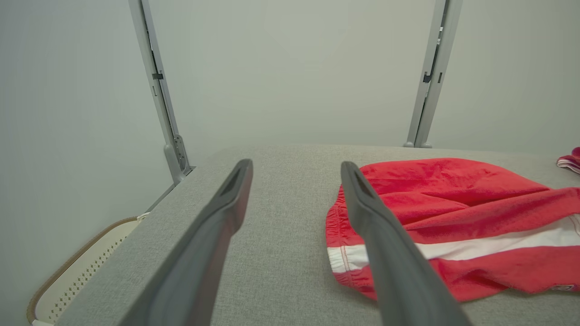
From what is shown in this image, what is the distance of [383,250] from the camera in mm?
69

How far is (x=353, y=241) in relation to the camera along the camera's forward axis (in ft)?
0.739

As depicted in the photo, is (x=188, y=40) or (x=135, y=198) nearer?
(x=135, y=198)

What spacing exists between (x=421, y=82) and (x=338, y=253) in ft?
2.538

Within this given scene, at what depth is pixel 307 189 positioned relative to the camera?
0.364 m

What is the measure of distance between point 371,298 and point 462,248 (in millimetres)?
121

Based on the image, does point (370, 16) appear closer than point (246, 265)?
No

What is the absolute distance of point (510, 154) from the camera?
486mm

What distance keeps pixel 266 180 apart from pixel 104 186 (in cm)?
50.6

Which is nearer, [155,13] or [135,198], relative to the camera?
[135,198]

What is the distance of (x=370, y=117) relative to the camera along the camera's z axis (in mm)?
844

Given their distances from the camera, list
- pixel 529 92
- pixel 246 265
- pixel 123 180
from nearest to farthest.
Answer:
1. pixel 246 265
2. pixel 123 180
3. pixel 529 92

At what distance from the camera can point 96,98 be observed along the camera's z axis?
559 millimetres

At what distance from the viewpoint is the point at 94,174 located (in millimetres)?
558

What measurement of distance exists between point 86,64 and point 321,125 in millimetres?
729

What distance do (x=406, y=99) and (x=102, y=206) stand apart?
39.90 inches

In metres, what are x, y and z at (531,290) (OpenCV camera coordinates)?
(0.232, 0.130, 0.198)

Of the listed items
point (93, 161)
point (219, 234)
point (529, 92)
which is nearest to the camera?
point (219, 234)

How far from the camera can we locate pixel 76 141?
1.677ft

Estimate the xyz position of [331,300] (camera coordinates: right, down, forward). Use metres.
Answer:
(0.040, 0.143, 0.217)

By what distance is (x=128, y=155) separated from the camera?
670 mm

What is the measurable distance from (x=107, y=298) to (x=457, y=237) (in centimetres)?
39.0

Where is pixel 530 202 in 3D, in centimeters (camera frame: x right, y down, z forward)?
(27.3, 5.2, 23.8)
